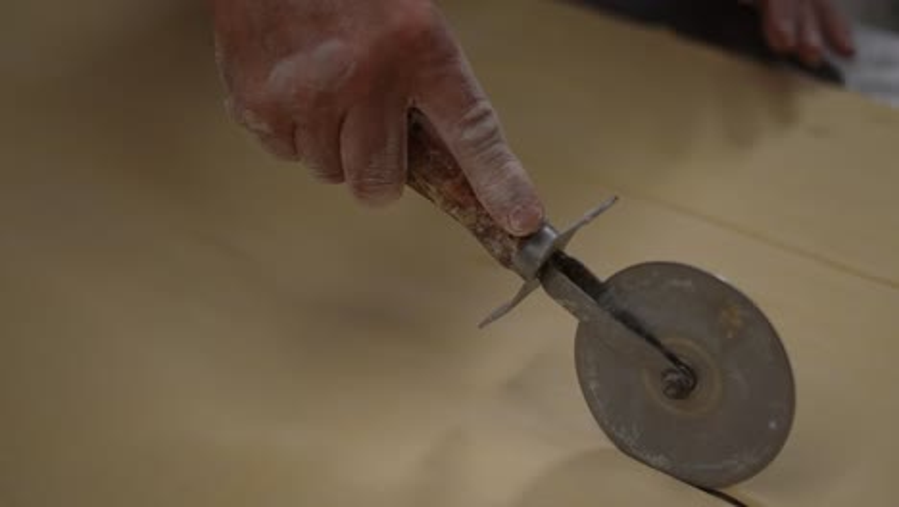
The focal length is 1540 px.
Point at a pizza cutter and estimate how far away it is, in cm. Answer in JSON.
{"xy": [642, 342], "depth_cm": 63.2}
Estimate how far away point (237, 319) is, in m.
0.758
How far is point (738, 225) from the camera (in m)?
0.807
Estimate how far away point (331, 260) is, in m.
0.794
